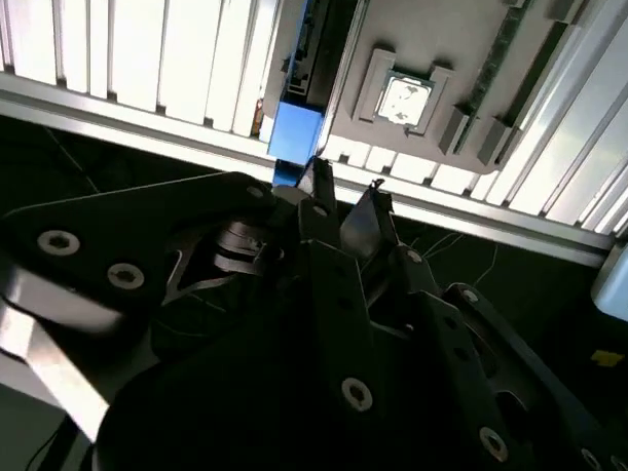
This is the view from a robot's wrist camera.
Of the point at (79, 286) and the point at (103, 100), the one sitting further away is the point at (103, 100).
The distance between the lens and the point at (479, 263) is 1470 mm.
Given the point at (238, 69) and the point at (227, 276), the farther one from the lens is the point at (238, 69).
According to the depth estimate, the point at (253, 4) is 290 mm from the camera.
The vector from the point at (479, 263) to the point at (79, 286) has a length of 1545 mm.
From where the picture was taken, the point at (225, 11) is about 293 mm away.
